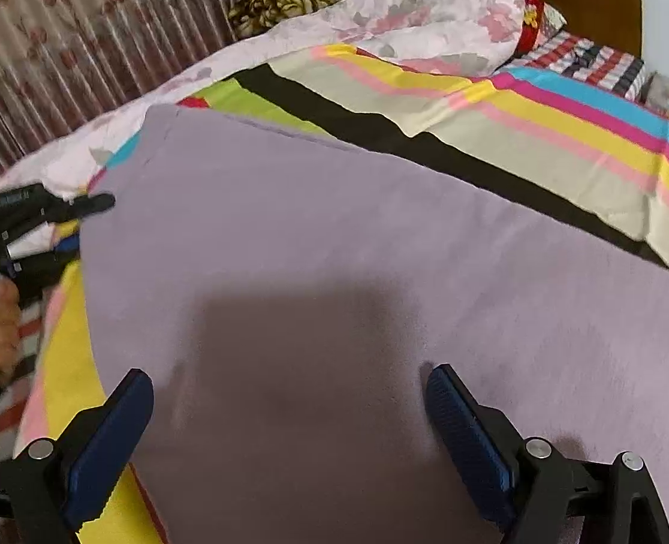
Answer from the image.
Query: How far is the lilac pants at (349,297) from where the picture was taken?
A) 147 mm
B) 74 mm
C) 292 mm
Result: A)
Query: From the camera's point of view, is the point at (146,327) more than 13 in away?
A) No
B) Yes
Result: A)
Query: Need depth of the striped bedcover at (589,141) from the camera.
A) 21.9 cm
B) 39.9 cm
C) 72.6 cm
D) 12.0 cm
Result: A)
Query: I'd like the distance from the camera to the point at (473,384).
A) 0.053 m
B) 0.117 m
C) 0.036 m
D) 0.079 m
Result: B)
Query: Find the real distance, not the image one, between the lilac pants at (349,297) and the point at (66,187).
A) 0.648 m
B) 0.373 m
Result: A)
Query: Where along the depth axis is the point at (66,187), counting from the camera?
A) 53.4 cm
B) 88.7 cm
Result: A)
